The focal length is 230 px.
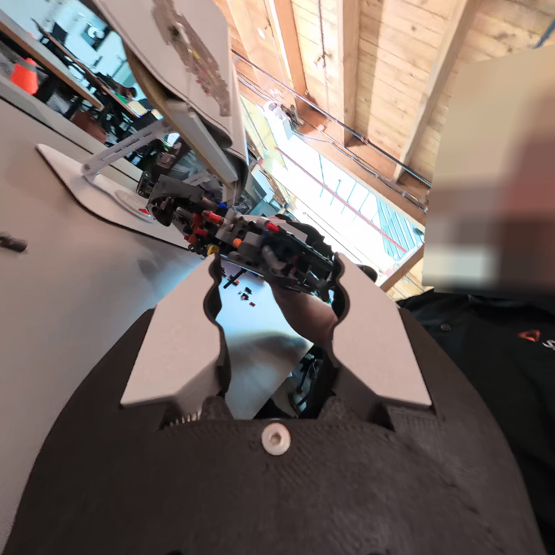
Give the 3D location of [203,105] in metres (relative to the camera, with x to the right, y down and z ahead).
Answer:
(-0.100, -0.233, 0.315)

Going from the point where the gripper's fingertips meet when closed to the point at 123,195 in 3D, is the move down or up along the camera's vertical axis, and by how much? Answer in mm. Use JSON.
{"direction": "up", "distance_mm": 123}

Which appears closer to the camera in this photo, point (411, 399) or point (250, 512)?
point (250, 512)

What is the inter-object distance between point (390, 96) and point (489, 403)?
167.76 inches

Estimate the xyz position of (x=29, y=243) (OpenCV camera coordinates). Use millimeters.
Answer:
(-193, -26, 181)

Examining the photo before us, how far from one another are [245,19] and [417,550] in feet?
19.91

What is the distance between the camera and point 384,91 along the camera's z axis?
328.2cm

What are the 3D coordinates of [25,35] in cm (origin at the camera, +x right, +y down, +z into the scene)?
(-132.8, -127.2, 122.5)

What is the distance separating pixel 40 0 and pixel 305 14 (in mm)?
4377

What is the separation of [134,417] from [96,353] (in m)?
0.13

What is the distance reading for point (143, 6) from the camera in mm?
232

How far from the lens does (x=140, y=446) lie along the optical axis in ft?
0.16

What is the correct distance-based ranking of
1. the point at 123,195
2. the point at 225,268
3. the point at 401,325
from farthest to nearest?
the point at 225,268 → the point at 123,195 → the point at 401,325

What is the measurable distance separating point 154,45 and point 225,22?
206 mm

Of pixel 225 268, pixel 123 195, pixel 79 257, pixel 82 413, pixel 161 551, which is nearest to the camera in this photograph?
pixel 161 551

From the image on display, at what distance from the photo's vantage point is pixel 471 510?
0.04 metres

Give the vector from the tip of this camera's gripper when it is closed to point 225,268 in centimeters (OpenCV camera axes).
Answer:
(-13.0, -0.7, 43.2)

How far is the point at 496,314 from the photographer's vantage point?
0.30 metres

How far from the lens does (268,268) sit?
0.17m

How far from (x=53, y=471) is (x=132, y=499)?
0.02 meters

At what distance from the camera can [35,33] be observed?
12.002 ft

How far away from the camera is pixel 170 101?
28.1 cm

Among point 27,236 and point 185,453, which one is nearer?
point 185,453

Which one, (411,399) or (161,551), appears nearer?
(161,551)

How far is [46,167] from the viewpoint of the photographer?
0.30 metres

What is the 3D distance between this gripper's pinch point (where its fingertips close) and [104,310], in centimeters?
14.9

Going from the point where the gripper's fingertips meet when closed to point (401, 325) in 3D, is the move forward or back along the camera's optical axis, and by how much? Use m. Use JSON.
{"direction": "back", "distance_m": 0.070}
